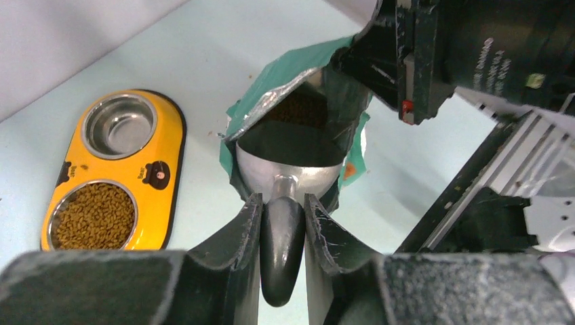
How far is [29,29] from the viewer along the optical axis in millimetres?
505

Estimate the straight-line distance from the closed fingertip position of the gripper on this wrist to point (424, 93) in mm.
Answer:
99

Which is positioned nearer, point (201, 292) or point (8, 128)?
point (201, 292)

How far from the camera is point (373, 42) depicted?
0.632ft

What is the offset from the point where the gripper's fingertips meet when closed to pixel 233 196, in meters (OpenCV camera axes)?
(-0.100, 0.041, 0.378)

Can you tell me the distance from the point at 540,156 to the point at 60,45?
3.139 ft

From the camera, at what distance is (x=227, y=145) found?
0.693 ft

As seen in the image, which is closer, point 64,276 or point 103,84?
point 64,276

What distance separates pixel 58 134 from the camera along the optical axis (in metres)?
0.56

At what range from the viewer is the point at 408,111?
18.6cm

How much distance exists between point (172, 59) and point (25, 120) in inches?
12.10

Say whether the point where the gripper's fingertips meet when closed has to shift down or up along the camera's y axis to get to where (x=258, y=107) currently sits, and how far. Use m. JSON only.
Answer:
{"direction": "up", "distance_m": 0.059}

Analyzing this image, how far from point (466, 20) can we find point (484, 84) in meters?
0.03

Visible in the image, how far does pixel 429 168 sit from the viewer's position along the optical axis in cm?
55.3

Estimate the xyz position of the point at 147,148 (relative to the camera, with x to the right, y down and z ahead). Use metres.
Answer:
(-0.247, -0.025, 0.505)

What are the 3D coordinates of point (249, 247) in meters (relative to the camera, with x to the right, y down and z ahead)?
(-0.011, 0.024, 0.081)

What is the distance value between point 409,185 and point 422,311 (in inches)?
21.71

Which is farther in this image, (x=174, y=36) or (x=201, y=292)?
(x=174, y=36)

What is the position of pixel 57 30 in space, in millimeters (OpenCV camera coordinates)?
(-430, -247, 536)

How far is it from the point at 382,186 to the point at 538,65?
0.43 meters

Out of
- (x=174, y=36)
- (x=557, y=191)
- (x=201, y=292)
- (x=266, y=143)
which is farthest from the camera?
(x=174, y=36)

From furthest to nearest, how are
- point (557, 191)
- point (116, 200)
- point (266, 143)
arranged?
point (557, 191)
point (116, 200)
point (266, 143)

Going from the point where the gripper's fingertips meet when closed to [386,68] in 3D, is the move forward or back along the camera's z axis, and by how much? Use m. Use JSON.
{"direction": "forward", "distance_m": 0.054}

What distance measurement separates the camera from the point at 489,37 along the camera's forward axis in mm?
133

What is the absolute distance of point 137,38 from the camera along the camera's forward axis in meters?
0.65

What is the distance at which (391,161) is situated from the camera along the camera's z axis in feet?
1.82

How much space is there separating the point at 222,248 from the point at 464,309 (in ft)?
0.20
